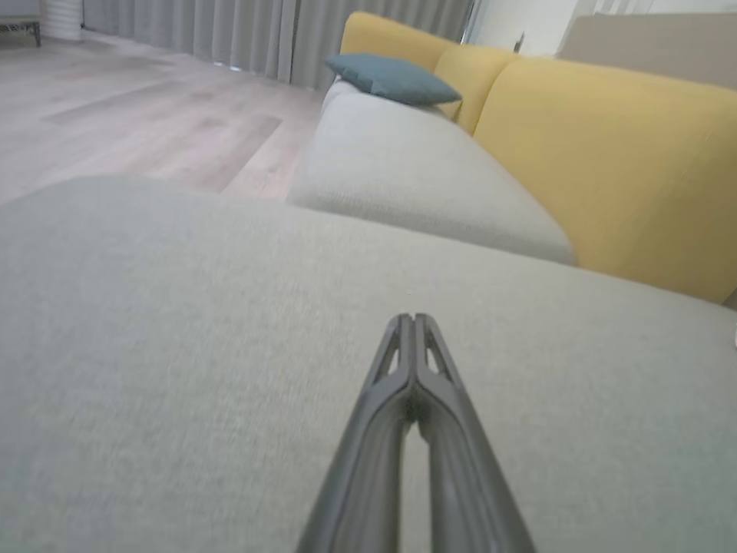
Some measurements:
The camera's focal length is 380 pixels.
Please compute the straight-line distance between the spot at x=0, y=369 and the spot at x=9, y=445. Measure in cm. My estimate is 5.0 cm.
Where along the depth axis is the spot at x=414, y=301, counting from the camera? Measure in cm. 32.1 cm.
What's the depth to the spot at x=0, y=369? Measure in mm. It's roughly 204 mm from the lens.
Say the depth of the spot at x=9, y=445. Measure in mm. I'd estimate 174 mm.
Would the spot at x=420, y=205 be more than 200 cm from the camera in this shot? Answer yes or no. no
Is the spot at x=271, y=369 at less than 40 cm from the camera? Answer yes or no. yes
